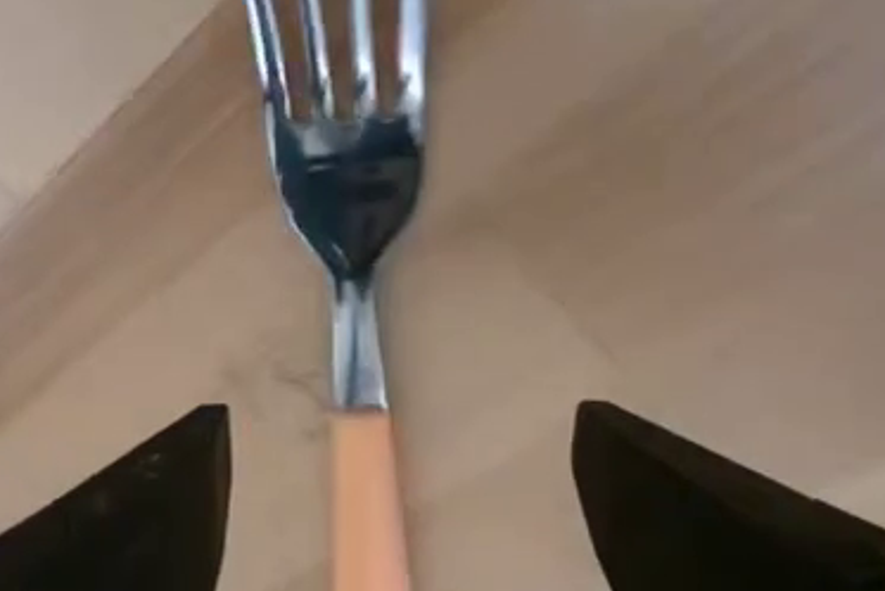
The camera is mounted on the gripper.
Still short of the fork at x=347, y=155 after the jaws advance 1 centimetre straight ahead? Yep.
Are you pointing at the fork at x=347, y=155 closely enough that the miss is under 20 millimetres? Nope.
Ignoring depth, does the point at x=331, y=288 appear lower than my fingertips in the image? Nope.
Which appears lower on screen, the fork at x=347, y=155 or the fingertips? The fingertips.
